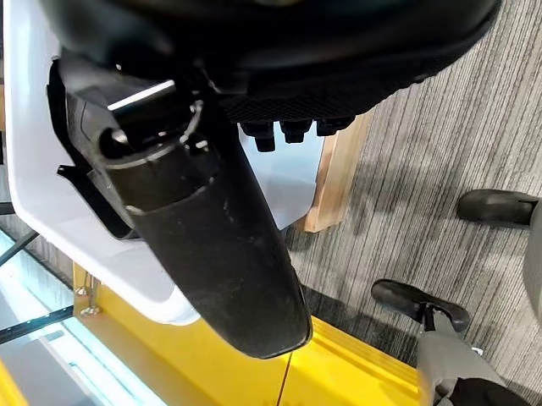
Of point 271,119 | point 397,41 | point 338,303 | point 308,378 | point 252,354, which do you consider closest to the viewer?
point 397,41

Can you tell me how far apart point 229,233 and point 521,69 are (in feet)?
2.178

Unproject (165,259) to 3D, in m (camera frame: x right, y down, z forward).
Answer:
(-0.027, 0.013, 0.066)

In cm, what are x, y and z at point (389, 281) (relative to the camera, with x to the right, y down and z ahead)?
(27.7, 16.2, 58.7)

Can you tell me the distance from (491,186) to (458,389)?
0.392 m

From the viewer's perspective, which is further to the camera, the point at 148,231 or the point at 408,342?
the point at 408,342

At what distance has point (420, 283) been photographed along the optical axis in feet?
1.829

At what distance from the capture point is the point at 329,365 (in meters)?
0.439

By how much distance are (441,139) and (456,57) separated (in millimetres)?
578

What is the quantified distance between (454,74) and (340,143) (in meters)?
0.276

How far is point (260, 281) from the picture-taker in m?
0.077

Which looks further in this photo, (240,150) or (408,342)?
(408,342)

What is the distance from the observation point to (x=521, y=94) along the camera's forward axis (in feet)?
1.491

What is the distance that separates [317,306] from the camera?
691 millimetres

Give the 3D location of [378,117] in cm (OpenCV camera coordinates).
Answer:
(24.4, -21.1, 57.0)

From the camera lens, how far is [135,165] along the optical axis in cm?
5.3

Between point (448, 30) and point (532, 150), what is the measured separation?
614 millimetres

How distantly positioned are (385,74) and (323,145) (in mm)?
419

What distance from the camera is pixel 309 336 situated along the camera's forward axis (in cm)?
10.3

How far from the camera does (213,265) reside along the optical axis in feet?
0.226

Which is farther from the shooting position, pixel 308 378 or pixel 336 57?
pixel 308 378

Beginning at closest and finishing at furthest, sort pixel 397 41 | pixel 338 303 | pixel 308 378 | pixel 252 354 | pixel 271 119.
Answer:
1. pixel 397 41
2. pixel 271 119
3. pixel 252 354
4. pixel 308 378
5. pixel 338 303

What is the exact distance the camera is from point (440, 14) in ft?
0.136
